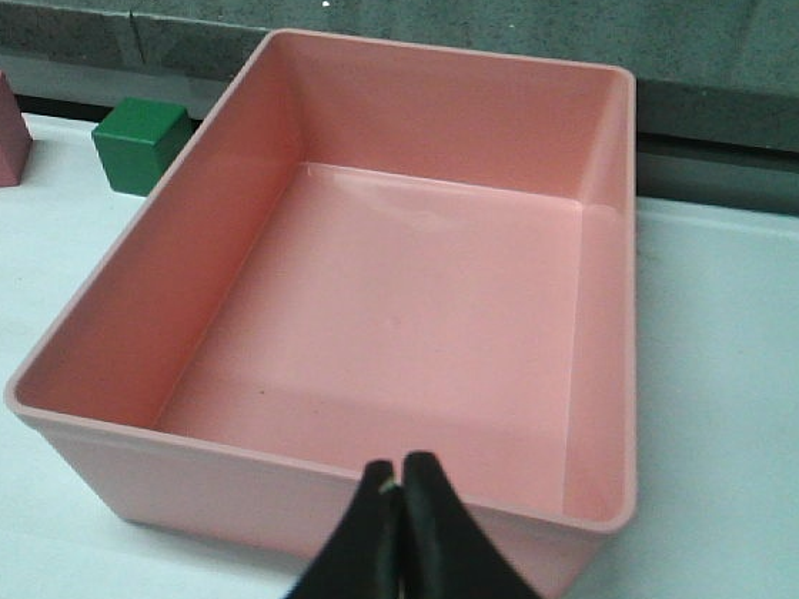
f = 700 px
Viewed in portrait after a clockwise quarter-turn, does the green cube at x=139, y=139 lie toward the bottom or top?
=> top
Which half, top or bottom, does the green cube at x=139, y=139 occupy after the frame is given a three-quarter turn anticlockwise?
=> top
